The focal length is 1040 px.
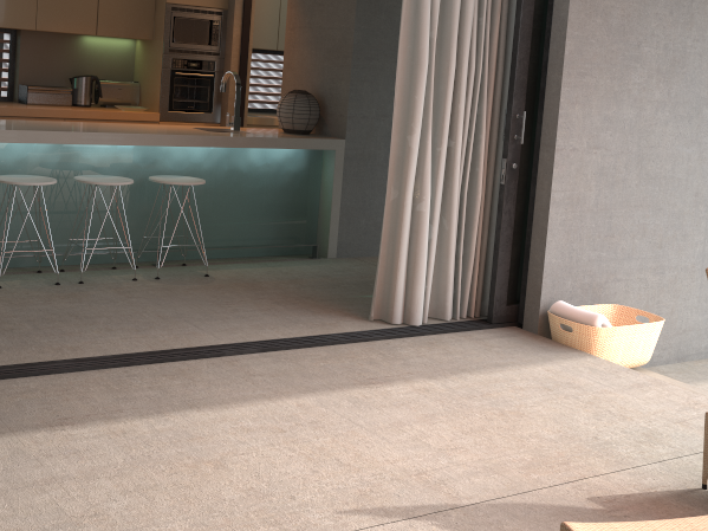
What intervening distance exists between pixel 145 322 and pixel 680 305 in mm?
3472

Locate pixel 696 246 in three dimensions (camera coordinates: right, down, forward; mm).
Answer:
(2247, -128, 6883)

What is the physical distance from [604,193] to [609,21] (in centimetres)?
102

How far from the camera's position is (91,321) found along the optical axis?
18.4ft

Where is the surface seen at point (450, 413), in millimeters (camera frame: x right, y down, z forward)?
(426, 643, 4691)

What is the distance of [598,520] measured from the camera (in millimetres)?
3709

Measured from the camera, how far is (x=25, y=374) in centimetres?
469

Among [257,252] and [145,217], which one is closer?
[145,217]

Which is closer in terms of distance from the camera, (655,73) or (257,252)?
(655,73)

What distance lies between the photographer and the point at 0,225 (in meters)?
6.31

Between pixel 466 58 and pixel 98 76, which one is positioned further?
pixel 98 76

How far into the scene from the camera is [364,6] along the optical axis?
25.0 ft

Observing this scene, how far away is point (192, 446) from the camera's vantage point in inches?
160

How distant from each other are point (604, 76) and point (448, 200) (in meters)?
1.18

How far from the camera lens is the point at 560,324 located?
6.09 metres

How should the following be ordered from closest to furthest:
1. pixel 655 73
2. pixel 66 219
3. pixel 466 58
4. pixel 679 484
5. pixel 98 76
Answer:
pixel 679 484 → pixel 466 58 → pixel 655 73 → pixel 66 219 → pixel 98 76

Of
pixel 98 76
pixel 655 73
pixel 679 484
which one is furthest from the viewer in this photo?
pixel 98 76

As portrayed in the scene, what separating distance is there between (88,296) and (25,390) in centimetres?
167

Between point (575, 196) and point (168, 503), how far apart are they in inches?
135

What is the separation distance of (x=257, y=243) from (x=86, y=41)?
2.88 metres

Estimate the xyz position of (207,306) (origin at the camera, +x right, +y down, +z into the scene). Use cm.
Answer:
(-85, 24, 613)

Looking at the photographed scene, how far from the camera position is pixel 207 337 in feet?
18.0

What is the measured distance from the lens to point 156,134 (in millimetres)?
6896
